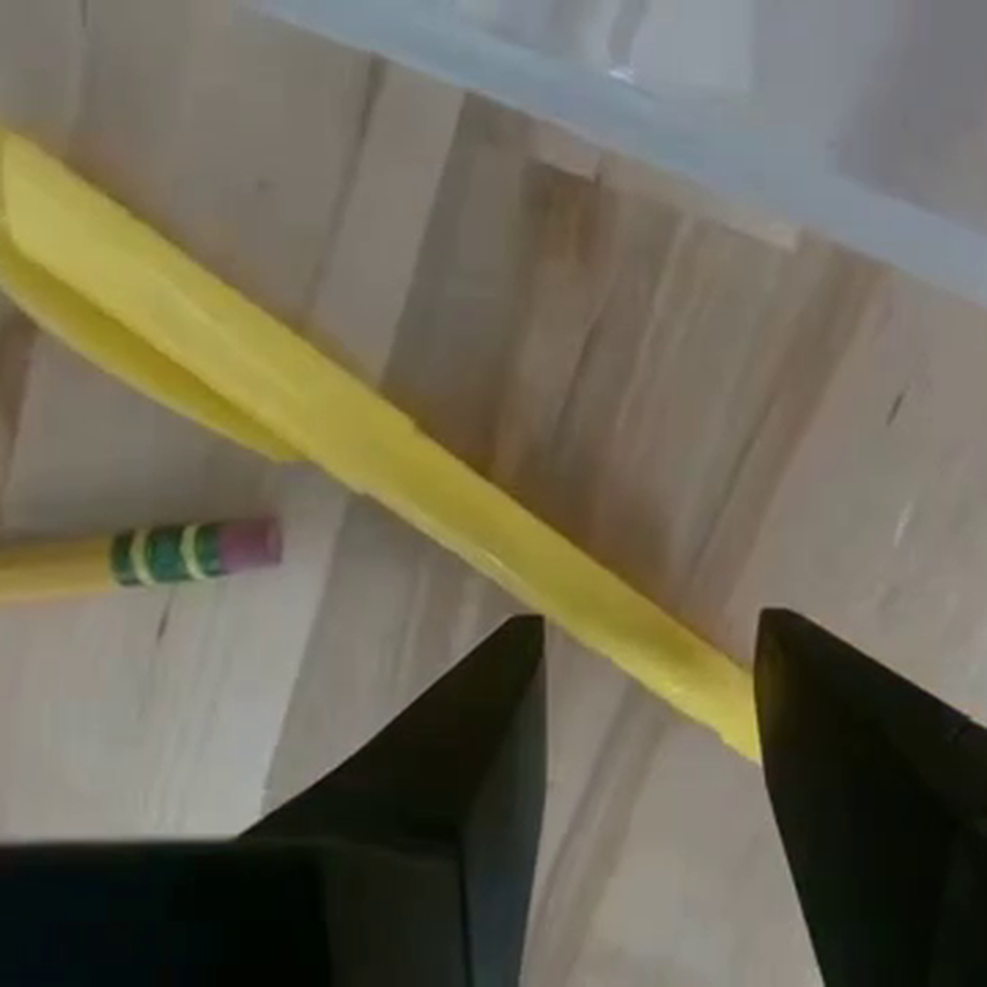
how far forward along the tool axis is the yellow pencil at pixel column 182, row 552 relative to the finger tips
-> 0.4 inches
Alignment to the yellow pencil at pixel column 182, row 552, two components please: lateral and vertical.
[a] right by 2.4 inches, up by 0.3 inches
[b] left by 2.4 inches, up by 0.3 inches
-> b
